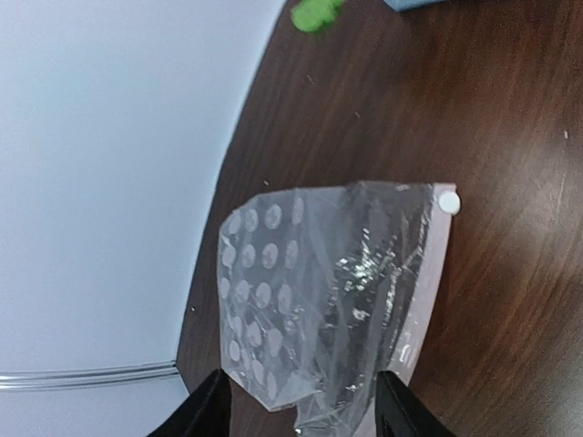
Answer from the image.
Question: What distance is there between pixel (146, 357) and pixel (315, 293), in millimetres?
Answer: Roughly 589 mm.

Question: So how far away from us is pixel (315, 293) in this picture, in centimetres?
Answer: Depth: 23.9 cm.

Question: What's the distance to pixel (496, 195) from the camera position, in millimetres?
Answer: Around 188 mm.

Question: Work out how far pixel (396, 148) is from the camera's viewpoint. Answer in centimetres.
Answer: 25.3 cm from the camera.

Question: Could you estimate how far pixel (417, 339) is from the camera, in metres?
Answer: Estimated at 0.170 m.

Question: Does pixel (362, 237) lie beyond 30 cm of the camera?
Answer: No.

